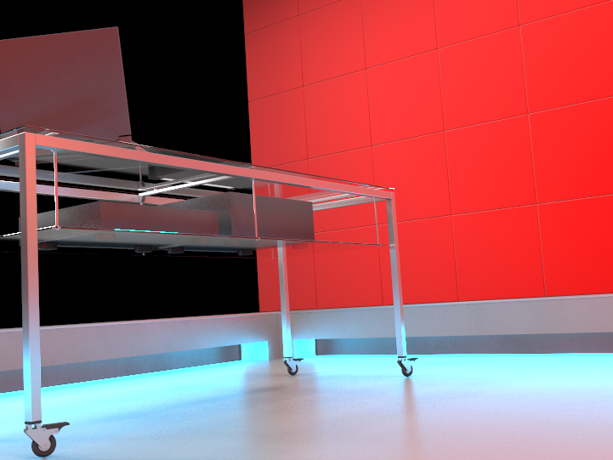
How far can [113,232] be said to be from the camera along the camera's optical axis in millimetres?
1769

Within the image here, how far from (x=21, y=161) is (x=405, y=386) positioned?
143 cm

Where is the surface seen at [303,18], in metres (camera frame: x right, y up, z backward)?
(-0.02, 1.44, -5.13)

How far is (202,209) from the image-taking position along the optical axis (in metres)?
2.37

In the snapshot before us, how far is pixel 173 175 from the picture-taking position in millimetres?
2234

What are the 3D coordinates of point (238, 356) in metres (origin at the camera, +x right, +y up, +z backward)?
(-0.37, -0.69, -4.13)

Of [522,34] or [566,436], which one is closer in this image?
[566,436]

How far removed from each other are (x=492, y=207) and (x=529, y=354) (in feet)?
3.46

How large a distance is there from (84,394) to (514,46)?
2.96m

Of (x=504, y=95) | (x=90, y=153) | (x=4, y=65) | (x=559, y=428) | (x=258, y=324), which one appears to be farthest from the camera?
(x=504, y=95)

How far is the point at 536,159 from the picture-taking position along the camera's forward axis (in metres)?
4.14

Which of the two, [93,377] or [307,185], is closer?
[307,185]

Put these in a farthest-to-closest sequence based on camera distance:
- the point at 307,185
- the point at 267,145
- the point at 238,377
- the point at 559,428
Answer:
the point at 267,145 > the point at 238,377 > the point at 307,185 > the point at 559,428

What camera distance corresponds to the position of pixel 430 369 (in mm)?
2989

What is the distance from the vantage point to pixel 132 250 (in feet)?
7.49

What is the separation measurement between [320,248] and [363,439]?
3.91ft

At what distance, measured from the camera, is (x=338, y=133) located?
4.91m

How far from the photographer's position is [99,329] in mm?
3158

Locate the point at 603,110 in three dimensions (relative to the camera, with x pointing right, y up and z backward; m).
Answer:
(1.53, 0.61, -3.94)

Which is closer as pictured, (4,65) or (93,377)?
(4,65)

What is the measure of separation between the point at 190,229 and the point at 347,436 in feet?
2.71

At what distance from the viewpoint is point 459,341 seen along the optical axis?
371cm

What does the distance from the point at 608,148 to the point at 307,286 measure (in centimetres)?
205
